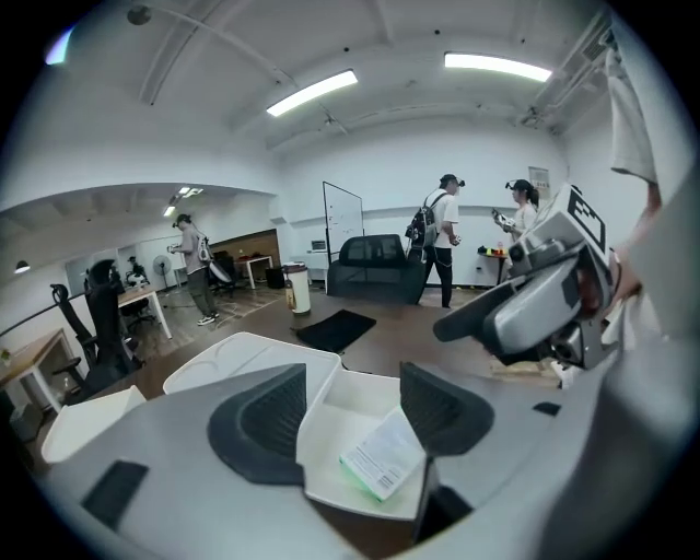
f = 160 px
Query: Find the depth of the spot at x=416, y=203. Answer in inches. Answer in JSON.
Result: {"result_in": 97.9}
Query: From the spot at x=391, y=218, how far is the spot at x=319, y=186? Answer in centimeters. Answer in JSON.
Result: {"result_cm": 153.8}
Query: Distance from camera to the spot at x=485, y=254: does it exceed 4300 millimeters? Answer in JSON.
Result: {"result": false}
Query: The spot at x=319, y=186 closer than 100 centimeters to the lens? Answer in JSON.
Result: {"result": false}
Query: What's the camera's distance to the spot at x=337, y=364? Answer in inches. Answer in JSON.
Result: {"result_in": 9.2}
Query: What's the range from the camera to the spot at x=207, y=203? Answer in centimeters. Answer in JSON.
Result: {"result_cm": 361.2}
